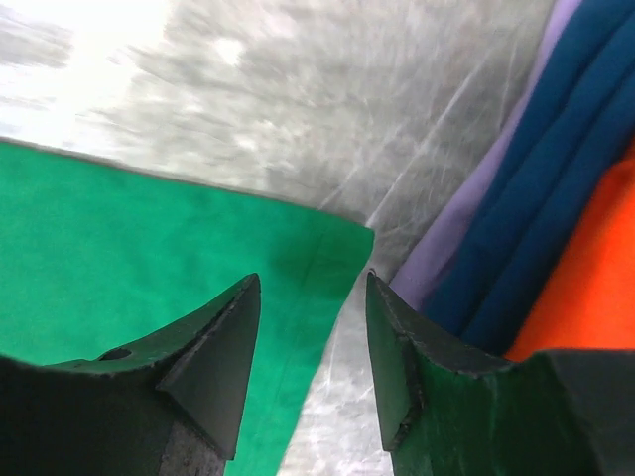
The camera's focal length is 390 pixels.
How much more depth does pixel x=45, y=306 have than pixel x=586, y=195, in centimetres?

~4.2 centimeters

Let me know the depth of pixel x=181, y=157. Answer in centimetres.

~14.2 centimeters

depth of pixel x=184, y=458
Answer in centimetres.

~7.6 centimeters

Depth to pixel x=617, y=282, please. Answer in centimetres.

~10.5 centimeters

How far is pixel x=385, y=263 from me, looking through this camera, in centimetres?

~17.5 centimeters

